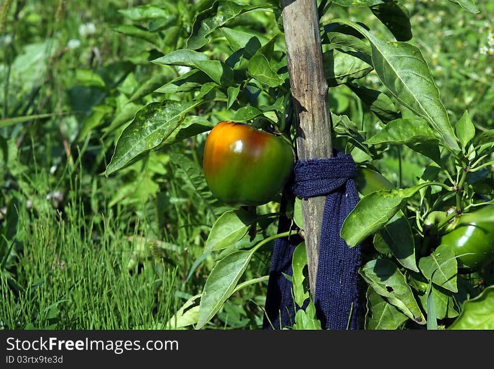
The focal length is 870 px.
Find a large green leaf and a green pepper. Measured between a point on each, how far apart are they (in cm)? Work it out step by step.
Large green leaf: pixel (410, 81), depth ≈ 71.8 cm
Green pepper: pixel (246, 164), depth ≈ 74.4 cm
Offset across the image ≈ 15.1 cm
Depth offset = 74.4 − 71.8 = 2.6 cm
Total distance = √(offset across the image² + depth offset²) = √(15.1² + 2.6²) = 15.3 cm
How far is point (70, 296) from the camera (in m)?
0.89
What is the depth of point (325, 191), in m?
0.77
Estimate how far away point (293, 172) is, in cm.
77.7
